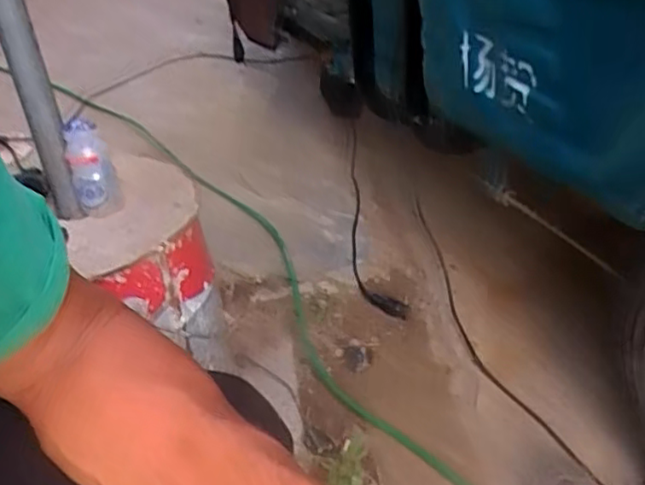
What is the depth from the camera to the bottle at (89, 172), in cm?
66.0
